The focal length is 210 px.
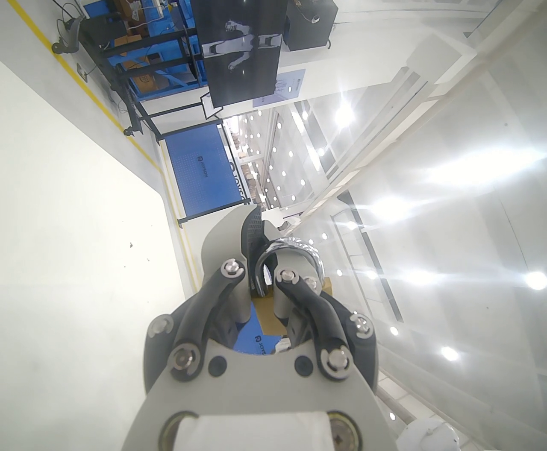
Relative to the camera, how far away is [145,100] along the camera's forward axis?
267.6 centimetres

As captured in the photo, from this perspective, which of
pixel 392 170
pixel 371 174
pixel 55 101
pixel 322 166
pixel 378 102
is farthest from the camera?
pixel 322 166

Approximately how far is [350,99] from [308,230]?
4.711m

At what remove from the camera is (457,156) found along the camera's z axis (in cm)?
400.7

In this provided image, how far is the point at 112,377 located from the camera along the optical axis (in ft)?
0.860

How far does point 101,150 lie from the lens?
39.8 cm

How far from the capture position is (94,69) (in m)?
1.794

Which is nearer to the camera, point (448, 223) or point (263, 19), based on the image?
point (263, 19)

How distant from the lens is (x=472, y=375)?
13.352 feet

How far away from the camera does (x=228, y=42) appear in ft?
6.010

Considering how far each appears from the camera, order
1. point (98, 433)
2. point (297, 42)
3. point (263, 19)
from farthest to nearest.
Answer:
1. point (297, 42)
2. point (263, 19)
3. point (98, 433)

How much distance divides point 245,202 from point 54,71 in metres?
2.505

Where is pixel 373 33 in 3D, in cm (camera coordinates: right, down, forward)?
(181.0, -320.0, 316.9)

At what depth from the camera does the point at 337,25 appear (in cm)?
308.5

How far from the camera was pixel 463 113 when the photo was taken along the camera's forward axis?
3.934m

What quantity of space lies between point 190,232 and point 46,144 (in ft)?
10.338

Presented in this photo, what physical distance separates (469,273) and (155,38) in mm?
6274

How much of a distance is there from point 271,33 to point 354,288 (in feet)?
22.742

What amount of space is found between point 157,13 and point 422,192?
5696 mm

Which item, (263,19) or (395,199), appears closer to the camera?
(263,19)

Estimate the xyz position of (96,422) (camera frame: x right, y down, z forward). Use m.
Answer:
(-0.196, 0.230, 0.211)

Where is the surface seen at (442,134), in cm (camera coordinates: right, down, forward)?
(387.5, -197.9, 424.6)

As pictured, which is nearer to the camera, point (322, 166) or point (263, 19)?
point (263, 19)
